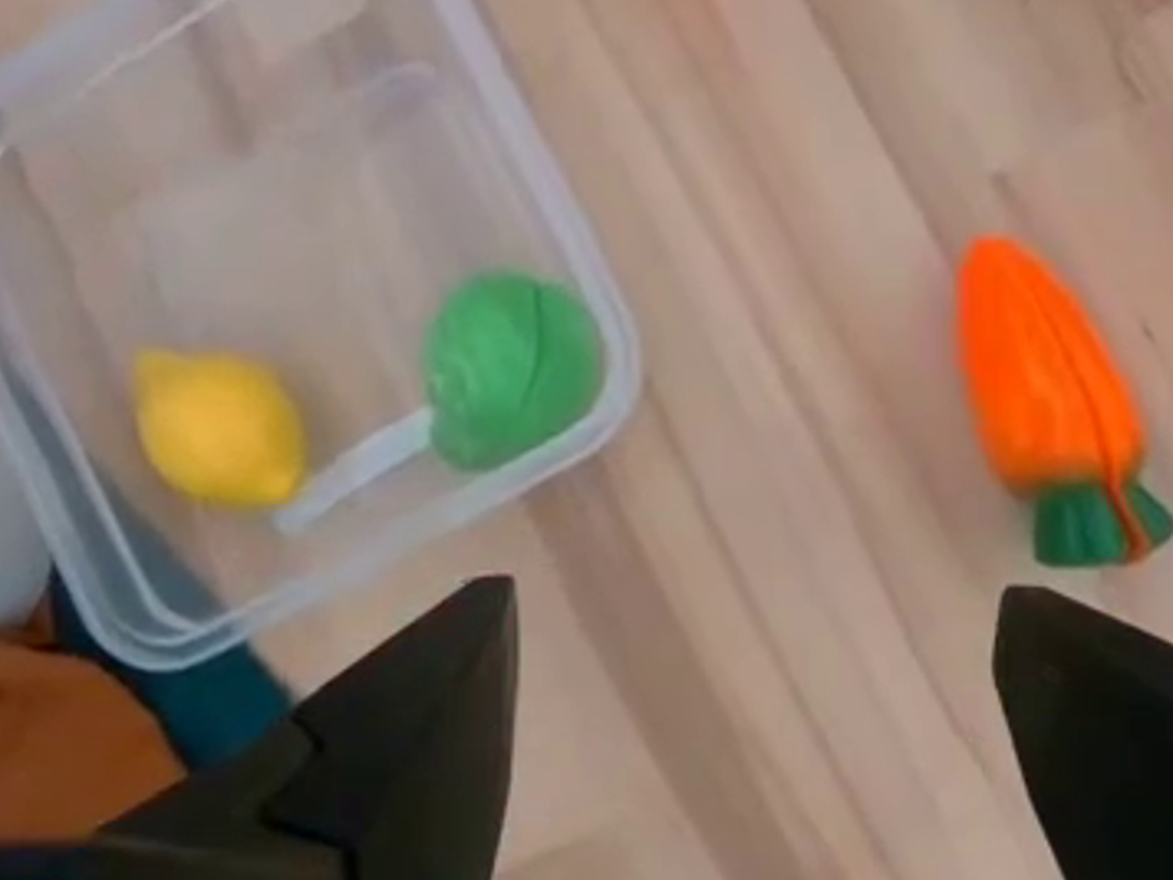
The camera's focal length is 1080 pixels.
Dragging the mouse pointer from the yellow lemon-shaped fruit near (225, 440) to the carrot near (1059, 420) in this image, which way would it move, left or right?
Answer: Right.
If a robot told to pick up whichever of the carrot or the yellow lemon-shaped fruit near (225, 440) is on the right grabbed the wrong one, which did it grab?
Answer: The yellow lemon-shaped fruit.
